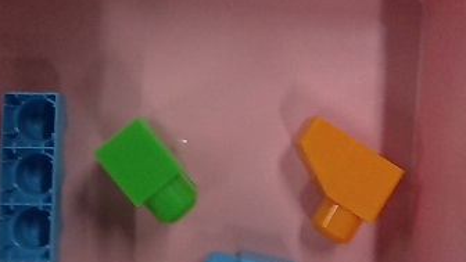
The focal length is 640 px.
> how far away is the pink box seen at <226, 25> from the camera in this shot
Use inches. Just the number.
16.2
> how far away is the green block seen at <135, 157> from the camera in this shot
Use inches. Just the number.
14.3
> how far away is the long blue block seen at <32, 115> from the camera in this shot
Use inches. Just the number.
14.9
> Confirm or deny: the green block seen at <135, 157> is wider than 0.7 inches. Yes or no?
yes
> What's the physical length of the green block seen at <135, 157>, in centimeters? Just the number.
5.9
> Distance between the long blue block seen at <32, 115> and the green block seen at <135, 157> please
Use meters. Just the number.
0.068
